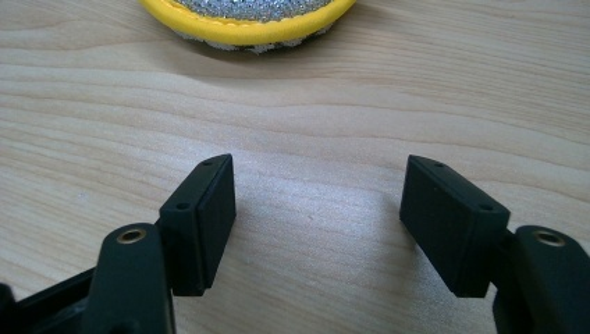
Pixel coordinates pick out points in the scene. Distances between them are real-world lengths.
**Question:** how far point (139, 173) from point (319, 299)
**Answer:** roughly 8.1 cm

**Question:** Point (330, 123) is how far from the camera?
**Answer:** Looks like 12.8 cm.

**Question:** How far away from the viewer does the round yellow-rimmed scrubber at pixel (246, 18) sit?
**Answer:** 12.4 cm from the camera.

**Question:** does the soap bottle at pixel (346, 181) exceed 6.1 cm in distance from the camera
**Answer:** This image doesn't seem to have a soap bottle in it.

